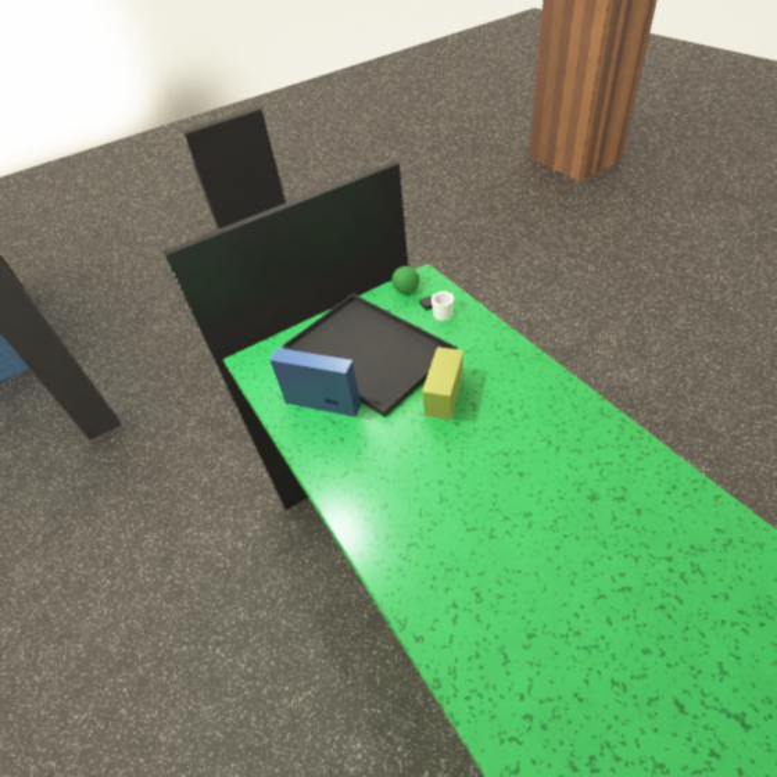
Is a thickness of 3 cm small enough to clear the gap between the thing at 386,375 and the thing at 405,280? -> Yep
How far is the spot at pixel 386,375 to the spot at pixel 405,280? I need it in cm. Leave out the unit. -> 27
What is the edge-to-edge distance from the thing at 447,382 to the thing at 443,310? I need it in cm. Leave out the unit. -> 16
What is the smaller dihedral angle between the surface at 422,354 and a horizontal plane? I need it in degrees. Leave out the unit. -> 0
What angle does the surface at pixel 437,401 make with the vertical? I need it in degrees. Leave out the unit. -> 1
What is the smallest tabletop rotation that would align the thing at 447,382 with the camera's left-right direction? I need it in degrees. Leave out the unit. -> 73
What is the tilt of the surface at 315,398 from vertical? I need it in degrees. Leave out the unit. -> 0
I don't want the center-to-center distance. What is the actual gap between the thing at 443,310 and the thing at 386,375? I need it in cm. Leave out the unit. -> 6
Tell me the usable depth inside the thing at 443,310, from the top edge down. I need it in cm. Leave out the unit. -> 4
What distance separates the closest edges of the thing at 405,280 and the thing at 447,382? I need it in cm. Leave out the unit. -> 26
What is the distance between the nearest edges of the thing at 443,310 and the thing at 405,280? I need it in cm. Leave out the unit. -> 7
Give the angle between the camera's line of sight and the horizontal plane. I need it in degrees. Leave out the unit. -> 47
